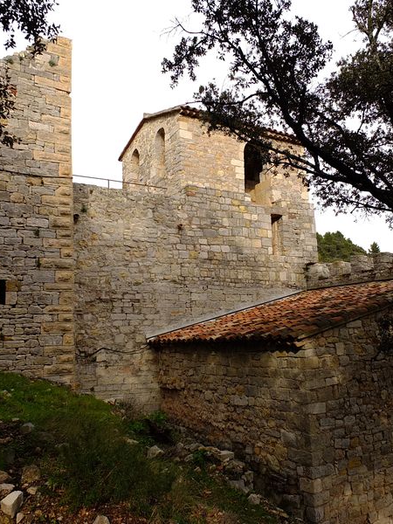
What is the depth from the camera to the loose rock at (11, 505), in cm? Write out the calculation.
Edge pixels: (12, 491), (12, 518)
Real size parallel to the image plane ~ 24.6 cm
Size in the image = 518 - 491 = 27 px
Focal length ~ 420 px
Distance = focal length * real size / size in the image = 420 * 24.6 / 27 = 382.7 cm
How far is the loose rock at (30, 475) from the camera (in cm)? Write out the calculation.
Edge pixels: (30, 464), (30, 485)
Real size parallel to the image plane ~ 21.2 cm
Size in the image = 485 - 464 = 21 px
Distance = focal length * real size / size in the image = 420 * 21.2 / 21 = 424.0 cm
